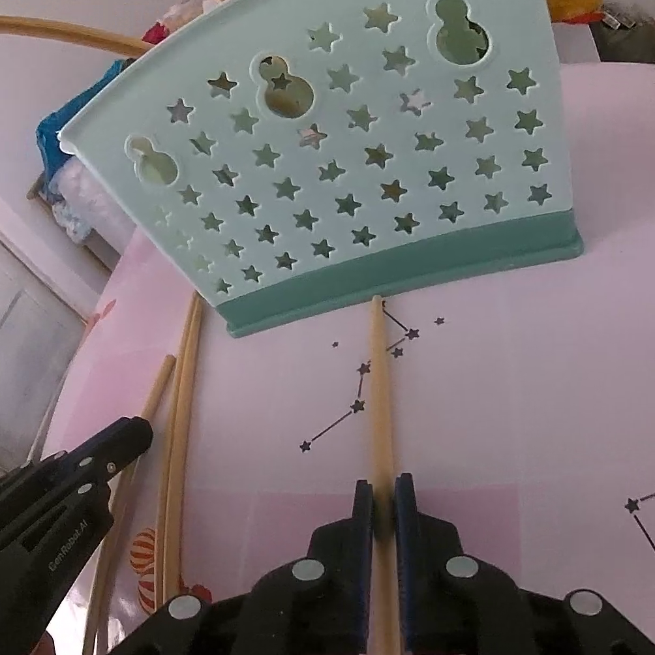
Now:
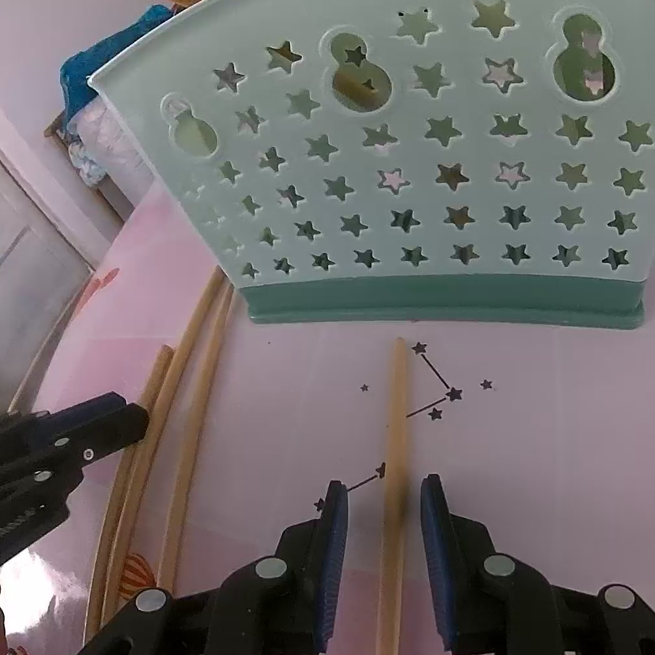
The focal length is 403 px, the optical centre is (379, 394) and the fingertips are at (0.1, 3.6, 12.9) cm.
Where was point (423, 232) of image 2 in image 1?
[366, 212]
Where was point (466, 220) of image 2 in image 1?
[400, 192]
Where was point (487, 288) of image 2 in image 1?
[434, 252]
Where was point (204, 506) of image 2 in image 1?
[204, 498]
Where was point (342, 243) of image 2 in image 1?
[299, 239]
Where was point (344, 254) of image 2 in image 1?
[303, 250]
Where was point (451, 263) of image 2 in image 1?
[397, 235]
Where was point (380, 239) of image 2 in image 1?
[331, 228]
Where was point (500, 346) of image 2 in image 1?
[454, 300]
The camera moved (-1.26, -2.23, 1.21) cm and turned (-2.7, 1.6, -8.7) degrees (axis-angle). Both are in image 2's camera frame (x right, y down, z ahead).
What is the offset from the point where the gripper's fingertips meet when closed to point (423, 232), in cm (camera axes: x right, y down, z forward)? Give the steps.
Same point in image 1: (366, 212)
Lens distortion: too large to triangulate
Depth by eye ~ 12.7 cm
Right of the camera ~ 1.5 cm
Down from the camera ~ -5.4 cm
From the fingertips = (right, down, depth) - fingertips = (1.5, -5.4, 12.7) - (0.1, 3.6, 12.9) = (1.4, -9.0, -0.2) cm
Would the fingertips close on that exact spot? no
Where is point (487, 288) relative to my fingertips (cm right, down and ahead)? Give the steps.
Same point in image 1: (434, 252)
Lens distortion: small
Corrected for the turn = (434, 252) rotated by (2.7, -1.6, 8.7) degrees = (446, 240)
Parallax in y = 240 - 288 = -48 px
Pixels from centre = 240 - 394 = -154 px
Depth = (focal length * move down - pixels from centre * move ahead) / parallax = (403 * (-2.23) - (-154) * 1.21) / (-48) = (-898.69 - (-186.34)) / (-48) = -712.35 / (-48) = 14.8 cm
Right of the camera ~ 4.2 cm
Down from the camera ~ -4.1 cm
From the fingertips = (right, down, depth) - fingertips = (4.2, -4.1, 14.8) - (0.1, 3.6, 12.9) = (4.1, -7.7, 1.9) cm
Would the fingertips close on that exact spot? no
